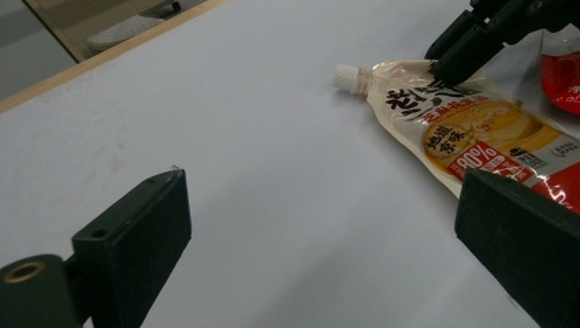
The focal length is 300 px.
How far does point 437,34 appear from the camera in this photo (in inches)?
10.05

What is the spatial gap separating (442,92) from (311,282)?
15.2 cm

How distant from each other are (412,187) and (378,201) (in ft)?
0.07

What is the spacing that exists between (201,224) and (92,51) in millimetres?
1938

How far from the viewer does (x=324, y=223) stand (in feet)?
0.55

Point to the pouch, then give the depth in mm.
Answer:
(472,129), 165 mm

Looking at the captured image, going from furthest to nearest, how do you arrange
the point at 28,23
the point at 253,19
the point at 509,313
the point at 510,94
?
the point at 28,23, the point at 253,19, the point at 510,94, the point at 509,313

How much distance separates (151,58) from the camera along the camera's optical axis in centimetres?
33.0

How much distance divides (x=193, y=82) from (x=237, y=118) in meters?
0.08

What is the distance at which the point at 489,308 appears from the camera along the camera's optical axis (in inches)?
5.04

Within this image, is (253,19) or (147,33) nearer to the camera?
(253,19)

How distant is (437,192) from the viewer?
0.546ft

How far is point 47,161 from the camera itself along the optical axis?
0.25 m

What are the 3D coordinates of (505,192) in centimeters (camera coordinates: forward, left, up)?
(7.6, -5.5, -0.7)

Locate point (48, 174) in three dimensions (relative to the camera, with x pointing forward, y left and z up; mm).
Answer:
(241, 198, -8)

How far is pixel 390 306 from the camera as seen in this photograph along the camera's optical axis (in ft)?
0.45

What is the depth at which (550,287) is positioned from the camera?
2.55 inches

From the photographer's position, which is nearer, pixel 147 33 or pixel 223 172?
pixel 223 172
